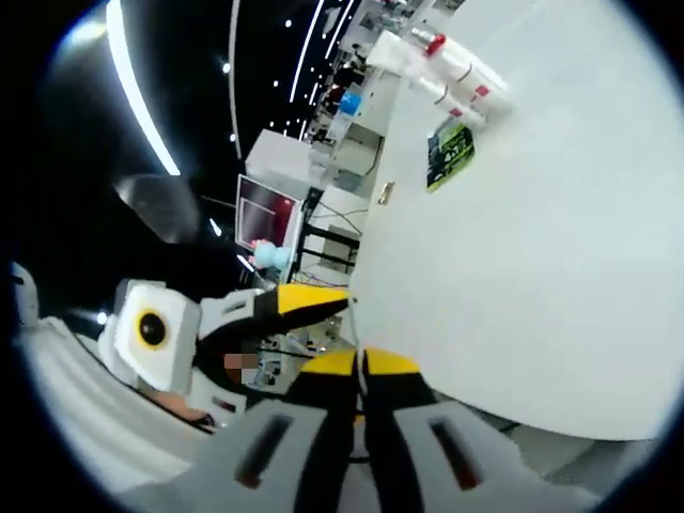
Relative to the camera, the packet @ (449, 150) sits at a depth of 318mm.
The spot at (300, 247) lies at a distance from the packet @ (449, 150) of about 472mm.
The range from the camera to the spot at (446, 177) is 315mm.
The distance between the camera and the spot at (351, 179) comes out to 4231mm.
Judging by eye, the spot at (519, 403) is 107mm from the camera.
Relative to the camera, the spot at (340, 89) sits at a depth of 3802mm.
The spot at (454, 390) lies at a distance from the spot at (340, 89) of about 5068mm.
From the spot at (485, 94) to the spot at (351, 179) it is 4227mm.
